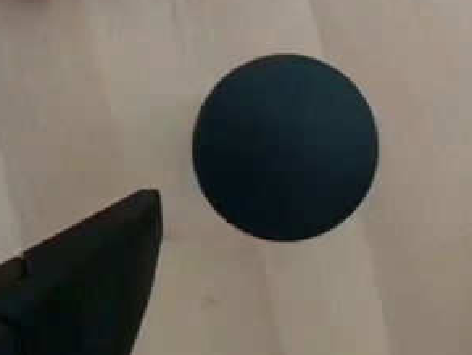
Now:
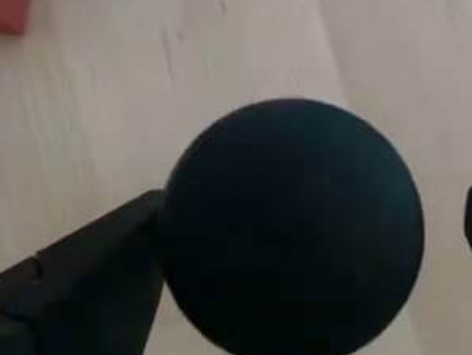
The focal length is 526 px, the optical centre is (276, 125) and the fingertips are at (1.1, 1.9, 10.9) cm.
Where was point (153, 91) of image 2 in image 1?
[162, 44]
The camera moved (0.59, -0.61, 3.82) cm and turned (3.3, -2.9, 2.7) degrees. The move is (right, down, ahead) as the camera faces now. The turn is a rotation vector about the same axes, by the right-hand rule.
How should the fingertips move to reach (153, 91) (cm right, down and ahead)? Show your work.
Match in image 1: (162, 44)
Lens distortion: small
Without the rotation = (162, 44) rotated by (-3.3, 2.9, -2.7) degrees = (187, 80)
Disparity in x = 187 - 153 = 34 px
Pixels from centre = 187 - 276 = -89 px
Depth = (focal length * move right - pixels from centre * move ahead) / disparity = (526 * 0.59 - (-89) * 3.82) / 34 = (310.34 - (-339.98)) / 34 = 650.32 / 34 = 19.1 cm
Right of the camera = (x - centre x) * depth / focal length = (153 - 276) * 19.1 / 526 = -4.5 cm
Down from the camera = (y - centre y) * depth / focal length = (91 - 125) * 19.1 / 526 = -1.2 cm
Offset = (right, down, depth) - fingertips = (-4.5, -1.2, 19.1) - (1.1, 1.9, 10.9) = (-5.6, -3.1, 8.2) cm
Between the fingers? no
